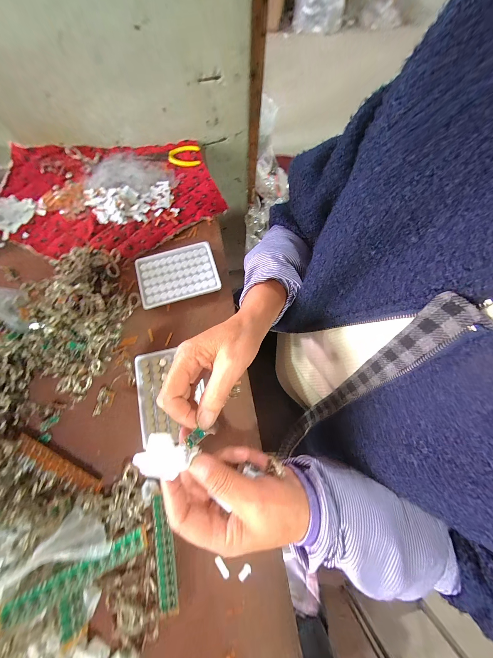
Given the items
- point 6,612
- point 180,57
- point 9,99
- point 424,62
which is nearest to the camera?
point 424,62

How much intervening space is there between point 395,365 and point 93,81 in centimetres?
61.8

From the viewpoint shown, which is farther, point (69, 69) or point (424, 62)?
point (69, 69)

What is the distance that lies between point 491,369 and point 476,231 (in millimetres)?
95

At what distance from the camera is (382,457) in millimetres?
207

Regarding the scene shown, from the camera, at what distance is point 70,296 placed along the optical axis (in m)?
0.320

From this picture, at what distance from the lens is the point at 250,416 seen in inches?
12.63

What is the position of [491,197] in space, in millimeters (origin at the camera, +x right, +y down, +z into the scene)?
(162, -87, 144)

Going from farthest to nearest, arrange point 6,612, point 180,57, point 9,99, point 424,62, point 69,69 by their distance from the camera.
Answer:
point 180,57, point 9,99, point 69,69, point 6,612, point 424,62

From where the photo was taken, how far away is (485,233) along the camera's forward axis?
14.7 cm

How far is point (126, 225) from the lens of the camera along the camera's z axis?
1.324 feet

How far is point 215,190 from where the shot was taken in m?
0.432

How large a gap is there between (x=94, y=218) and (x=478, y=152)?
520 millimetres

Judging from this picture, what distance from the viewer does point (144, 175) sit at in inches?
16.80

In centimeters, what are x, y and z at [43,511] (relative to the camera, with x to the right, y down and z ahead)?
(-25.6, 23.0, 27.6)

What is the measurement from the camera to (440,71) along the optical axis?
144 mm

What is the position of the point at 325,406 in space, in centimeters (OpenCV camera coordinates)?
(11.6, 11.4, 32.1)

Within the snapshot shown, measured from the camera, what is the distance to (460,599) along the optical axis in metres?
0.218

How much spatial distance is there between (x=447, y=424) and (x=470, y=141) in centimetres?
20.1

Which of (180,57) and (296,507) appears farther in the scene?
(180,57)

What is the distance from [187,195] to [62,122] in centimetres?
24.8

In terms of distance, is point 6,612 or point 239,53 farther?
point 239,53

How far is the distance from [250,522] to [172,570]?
173 mm
